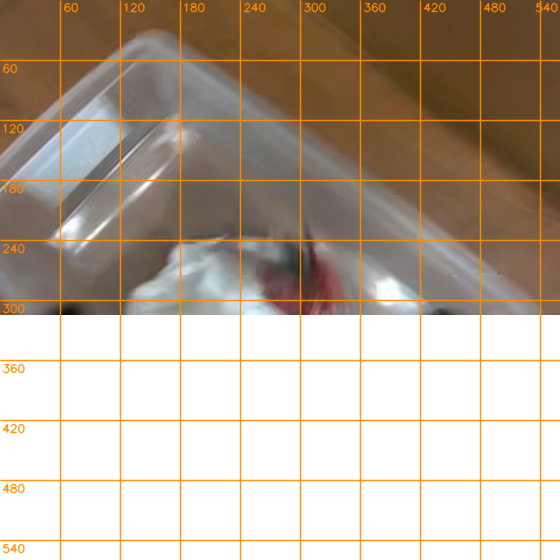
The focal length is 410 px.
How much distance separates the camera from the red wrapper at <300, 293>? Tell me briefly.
319 millimeters or so.

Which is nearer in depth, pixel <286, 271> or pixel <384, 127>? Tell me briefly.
Pixel <286, 271> sits closer.

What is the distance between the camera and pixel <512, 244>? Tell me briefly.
Looks like 356 millimeters.

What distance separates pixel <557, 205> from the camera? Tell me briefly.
It's roughly 366 millimeters from the lens.

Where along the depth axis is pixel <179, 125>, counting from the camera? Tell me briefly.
About 376 millimeters.

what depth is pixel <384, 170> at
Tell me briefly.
Around 374 millimeters.

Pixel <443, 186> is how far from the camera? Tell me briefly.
Its depth is about 372 millimeters.

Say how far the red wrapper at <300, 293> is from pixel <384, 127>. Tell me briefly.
approx 173 millimeters

